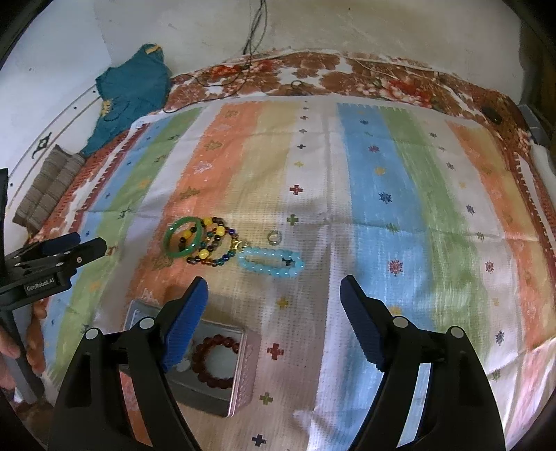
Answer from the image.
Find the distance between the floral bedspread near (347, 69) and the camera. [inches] 21.8 inches
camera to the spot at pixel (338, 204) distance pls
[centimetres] 30.1 centimetres
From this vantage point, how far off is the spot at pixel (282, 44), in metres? 0.618 metres
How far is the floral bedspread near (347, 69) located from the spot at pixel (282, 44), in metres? 0.299 metres
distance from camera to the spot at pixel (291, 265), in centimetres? 26.3 centimetres
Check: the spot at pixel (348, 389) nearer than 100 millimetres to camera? nope
